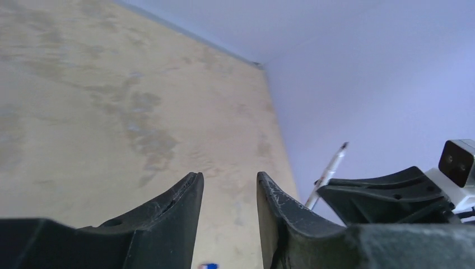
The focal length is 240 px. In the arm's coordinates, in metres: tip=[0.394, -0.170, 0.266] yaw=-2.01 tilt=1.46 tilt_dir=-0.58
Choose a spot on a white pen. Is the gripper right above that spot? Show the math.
White pen: pixel (324, 176)
Spot straight below the gripper: (67, 227)
Error right in the image ≈ 0.155 m
Error up in the image ≈ 0.047 m
Image right, in the arm's axes = (cos(yaw), sin(yaw)) = (cos(-2.01), sin(-2.01)) = (-0.425, -0.905)
Image up, in the arm's axes = (-sin(yaw), cos(yaw)) = (0.905, -0.425)
Move = error right × image right + error up × image up = 0.155 × (-0.425, -0.905) + 0.047 × (0.905, -0.425) = (-0.023, -0.160) m
Target = tip + move = (0.394, -0.170) + (-0.023, -0.160) = (0.371, -0.330) m
Distance to move = √((-0.023)² + (-0.160)²) = 0.162 m
Lined up (within 0.02 m)? 0.162 ≥ 0.02, so no
